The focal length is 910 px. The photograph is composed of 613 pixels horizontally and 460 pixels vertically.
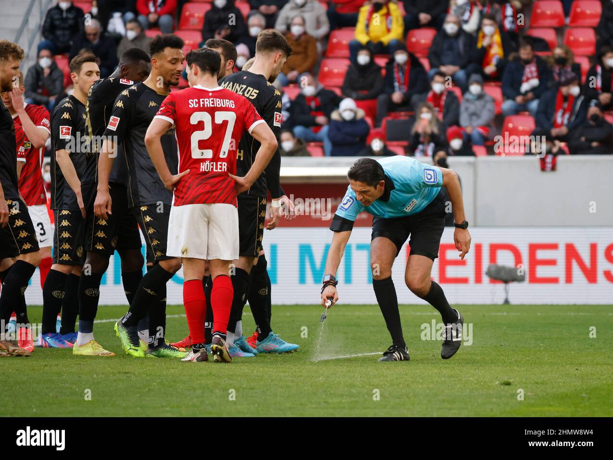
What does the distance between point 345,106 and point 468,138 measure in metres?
2.26

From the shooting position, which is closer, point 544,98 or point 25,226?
point 25,226

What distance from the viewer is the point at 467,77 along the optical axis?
55.6 ft

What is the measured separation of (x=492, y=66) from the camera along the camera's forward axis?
17.2 m

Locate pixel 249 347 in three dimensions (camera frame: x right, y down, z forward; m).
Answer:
(-0.44, 0.90, 6.99)

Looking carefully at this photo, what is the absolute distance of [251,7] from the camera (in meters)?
18.6

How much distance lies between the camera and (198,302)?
19.4 feet

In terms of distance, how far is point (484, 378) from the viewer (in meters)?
5.40

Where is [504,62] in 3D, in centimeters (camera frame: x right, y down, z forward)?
(377, -318, 1726)

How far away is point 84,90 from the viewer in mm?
7297

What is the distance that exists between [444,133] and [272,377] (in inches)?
426

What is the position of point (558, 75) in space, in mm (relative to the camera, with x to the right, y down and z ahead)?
(4612, -2821, 16602)

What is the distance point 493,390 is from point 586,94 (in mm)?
12737

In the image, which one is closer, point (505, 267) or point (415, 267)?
point (415, 267)

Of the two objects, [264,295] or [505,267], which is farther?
[505,267]

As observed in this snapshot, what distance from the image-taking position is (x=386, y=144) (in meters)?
16.1

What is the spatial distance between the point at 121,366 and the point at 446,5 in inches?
556

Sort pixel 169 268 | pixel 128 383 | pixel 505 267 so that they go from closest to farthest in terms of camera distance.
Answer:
pixel 128 383 < pixel 169 268 < pixel 505 267

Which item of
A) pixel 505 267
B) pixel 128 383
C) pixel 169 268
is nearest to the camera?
pixel 128 383

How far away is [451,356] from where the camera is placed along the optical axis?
6564 millimetres

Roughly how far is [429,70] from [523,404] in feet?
44.2

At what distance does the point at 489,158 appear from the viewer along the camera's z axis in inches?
574
